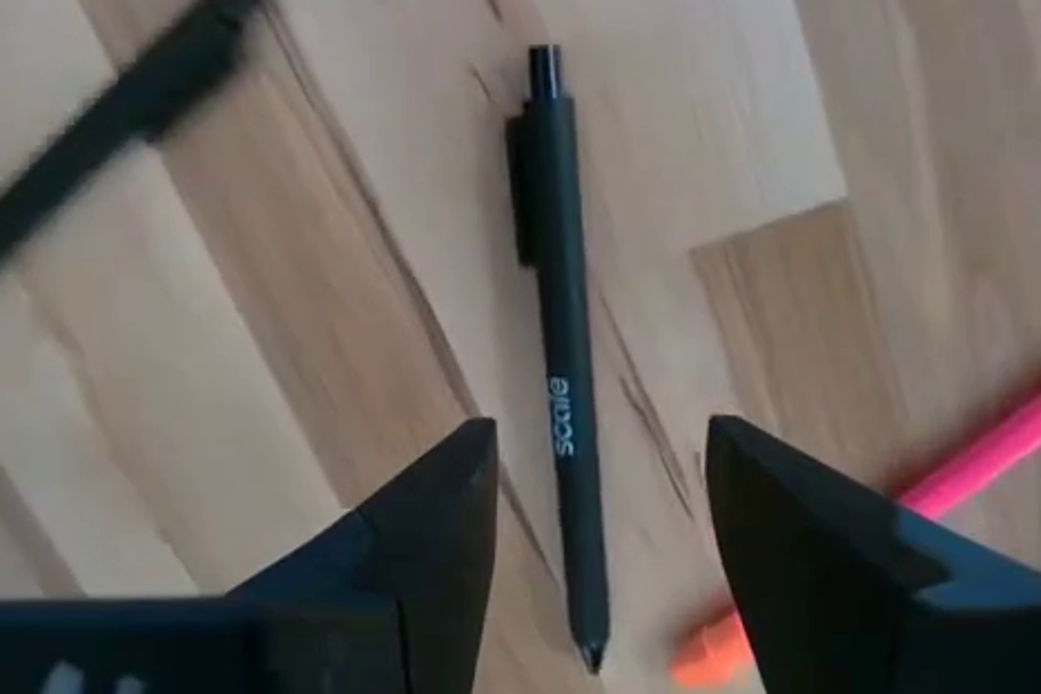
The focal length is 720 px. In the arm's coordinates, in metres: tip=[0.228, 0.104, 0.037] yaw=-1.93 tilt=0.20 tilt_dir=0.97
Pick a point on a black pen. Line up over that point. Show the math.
Black pen: at (560, 355)
Where the gripper would land: (636, 342)
Offset right in the picture ~ -0.015 m
Offset up in the picture ~ -0.002 m
Picture right, in the arm's axes = (cos(yaw), sin(yaw)) = (cos(-1.93), sin(-1.93)) = (-0.352, -0.936)
Picture up, in the arm's axes = (-sin(yaw), cos(yaw)) = (0.936, -0.352)
Move = offset right * picture right + offset up * picture up = -0.015 * (-0.352, -0.936) + (-0.002) * (0.936, -0.352) = (0.003, 0.015) m
Goal = tip + move = (0.228, 0.104) + (0.003, 0.015) = (0.231, 0.119) m
Length of the move = sqrt(0.003**2 + 0.015**2) = 0.015 m
Lined up to begin with (within 0.02 m)? 0.015 < 0.02, so yes
